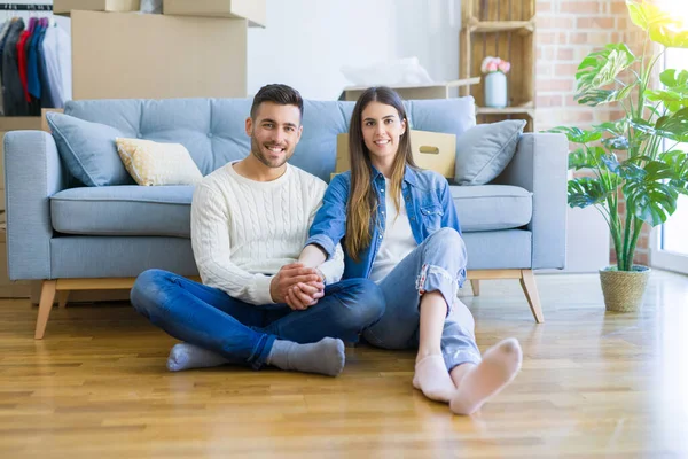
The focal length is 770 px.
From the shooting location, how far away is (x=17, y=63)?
4.44 meters

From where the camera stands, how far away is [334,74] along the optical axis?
4707 mm

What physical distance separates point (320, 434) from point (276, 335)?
0.57 m

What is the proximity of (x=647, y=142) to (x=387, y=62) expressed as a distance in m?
1.49

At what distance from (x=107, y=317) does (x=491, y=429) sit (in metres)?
1.79

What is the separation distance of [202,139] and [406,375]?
4.99ft

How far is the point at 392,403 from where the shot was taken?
1.67m

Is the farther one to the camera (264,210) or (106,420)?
(264,210)

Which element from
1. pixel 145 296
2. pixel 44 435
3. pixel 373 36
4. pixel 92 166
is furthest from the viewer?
pixel 373 36

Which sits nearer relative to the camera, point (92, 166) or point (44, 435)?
point (44, 435)

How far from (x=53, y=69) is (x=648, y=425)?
13.0 ft

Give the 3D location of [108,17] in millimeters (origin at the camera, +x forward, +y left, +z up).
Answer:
(3496, 1070, 960)

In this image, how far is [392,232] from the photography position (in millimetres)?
2166

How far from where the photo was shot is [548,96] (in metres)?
4.48

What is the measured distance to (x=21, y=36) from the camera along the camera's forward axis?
4418 mm

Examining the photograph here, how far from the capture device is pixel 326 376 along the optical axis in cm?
190

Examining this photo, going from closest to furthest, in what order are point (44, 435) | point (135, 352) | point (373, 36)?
point (44, 435)
point (135, 352)
point (373, 36)

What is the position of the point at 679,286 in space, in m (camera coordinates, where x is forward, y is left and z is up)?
(3.49, -1.52, -0.26)

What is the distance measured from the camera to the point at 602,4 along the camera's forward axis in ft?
14.7

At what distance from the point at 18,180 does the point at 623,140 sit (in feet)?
6.72

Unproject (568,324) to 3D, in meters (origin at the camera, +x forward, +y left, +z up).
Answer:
(2.60, -0.76, -0.32)

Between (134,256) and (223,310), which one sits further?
(134,256)

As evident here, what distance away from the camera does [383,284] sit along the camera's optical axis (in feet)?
6.71
